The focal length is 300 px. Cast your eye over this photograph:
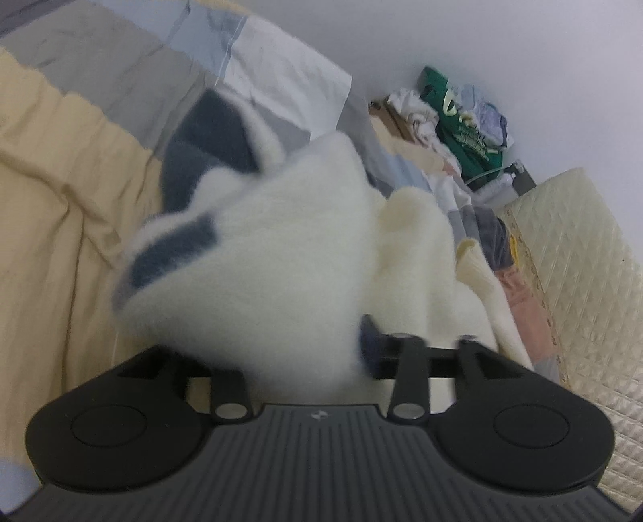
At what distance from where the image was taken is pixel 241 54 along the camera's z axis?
1.056 ft

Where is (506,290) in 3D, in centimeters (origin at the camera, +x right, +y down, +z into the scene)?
(40.8, 7.5, 57.4)

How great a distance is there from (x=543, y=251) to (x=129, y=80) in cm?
110.3

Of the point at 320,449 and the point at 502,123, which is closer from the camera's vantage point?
the point at 320,449

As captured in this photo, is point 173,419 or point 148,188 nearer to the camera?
point 173,419

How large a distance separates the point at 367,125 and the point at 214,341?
0.432m

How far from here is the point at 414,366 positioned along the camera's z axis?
0.266 feet

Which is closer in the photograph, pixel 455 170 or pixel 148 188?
pixel 148 188

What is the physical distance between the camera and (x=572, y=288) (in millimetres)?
701

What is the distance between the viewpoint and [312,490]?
0.039 m

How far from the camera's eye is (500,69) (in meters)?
0.900

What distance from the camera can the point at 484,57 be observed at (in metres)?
0.865

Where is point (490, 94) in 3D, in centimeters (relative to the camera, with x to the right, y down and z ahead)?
(72.0, -69.1, 100.8)

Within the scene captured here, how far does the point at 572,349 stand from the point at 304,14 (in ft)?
4.454

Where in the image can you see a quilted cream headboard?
(583, 261)

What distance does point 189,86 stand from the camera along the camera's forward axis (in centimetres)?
24.7

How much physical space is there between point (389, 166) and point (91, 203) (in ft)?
1.406

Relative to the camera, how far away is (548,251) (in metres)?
0.795

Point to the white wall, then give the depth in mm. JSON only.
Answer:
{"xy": [523, 48], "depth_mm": 790}
